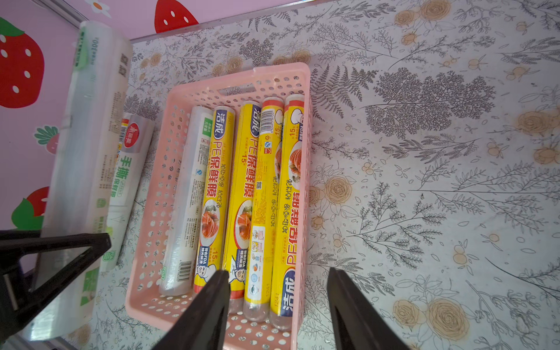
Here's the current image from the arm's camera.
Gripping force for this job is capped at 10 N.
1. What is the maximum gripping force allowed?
10 N
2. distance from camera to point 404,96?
296 mm.
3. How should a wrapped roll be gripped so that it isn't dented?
Gently, around its middle
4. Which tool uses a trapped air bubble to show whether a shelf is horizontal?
A spirit level
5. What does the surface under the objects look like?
It is a pale surface printed with dark fern-like sprigs and tan flowers.
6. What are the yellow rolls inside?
A pink basket
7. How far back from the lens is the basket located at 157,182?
333 mm.
